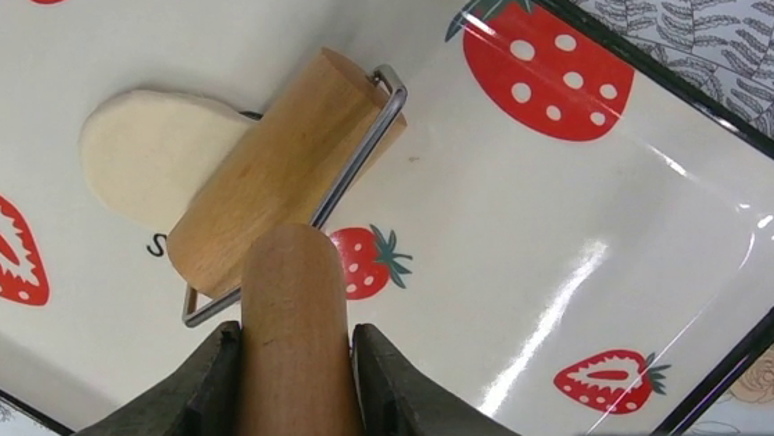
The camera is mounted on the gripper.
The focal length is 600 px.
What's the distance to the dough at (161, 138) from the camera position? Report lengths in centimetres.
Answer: 24.5
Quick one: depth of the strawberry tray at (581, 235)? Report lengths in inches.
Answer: 9.5
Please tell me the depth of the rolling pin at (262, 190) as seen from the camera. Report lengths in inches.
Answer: 8.6
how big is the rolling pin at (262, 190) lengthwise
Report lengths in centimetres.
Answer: 10.1
